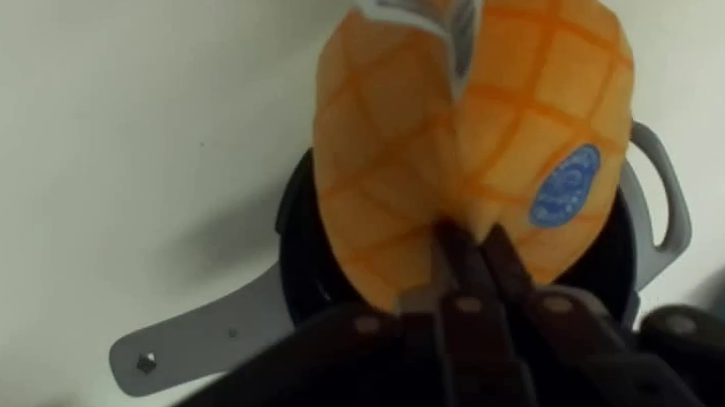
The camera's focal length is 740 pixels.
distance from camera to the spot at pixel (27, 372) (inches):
13.2
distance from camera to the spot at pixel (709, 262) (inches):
12.6
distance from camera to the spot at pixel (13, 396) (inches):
13.3
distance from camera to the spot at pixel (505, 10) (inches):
6.6
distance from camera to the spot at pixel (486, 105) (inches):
6.3
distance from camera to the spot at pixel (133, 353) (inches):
10.0
